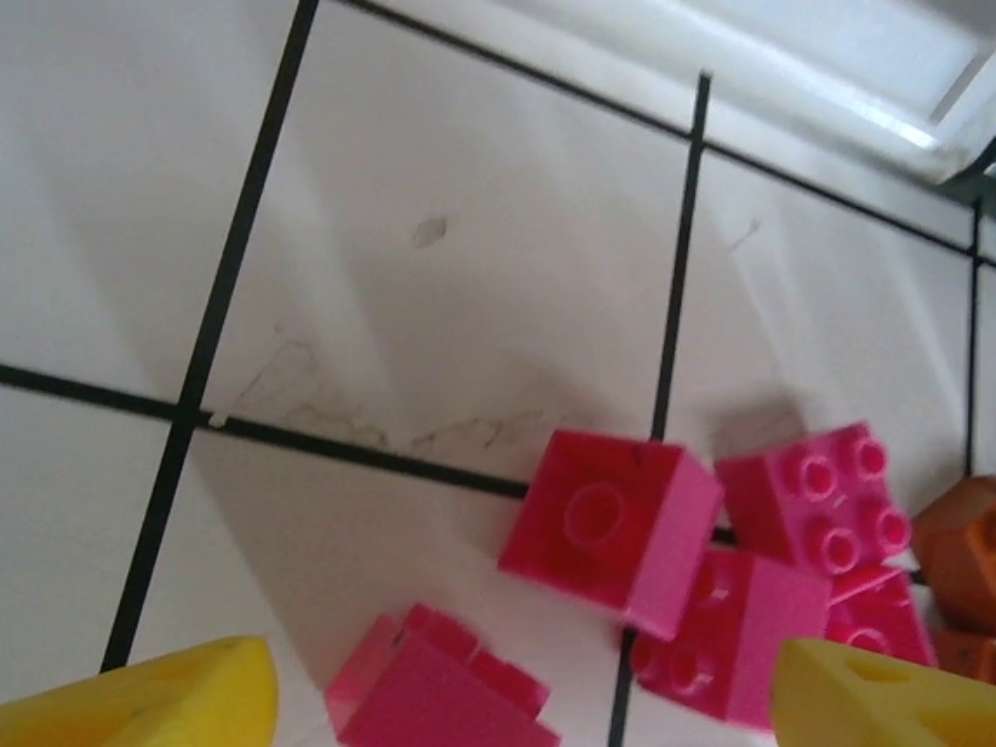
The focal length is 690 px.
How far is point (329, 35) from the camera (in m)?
0.151
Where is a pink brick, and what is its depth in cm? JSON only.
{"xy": [616, 520], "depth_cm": 12.8}
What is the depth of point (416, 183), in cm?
15.2
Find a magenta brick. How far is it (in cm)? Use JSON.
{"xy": [751, 603], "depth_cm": 12.8}
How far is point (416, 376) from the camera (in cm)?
14.6
